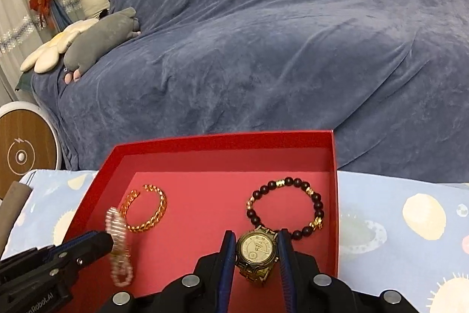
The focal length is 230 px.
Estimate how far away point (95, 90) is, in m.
0.692
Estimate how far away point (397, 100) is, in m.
0.491
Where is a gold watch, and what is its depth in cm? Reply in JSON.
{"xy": [256, 247], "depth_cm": 11.6}
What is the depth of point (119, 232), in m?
0.175
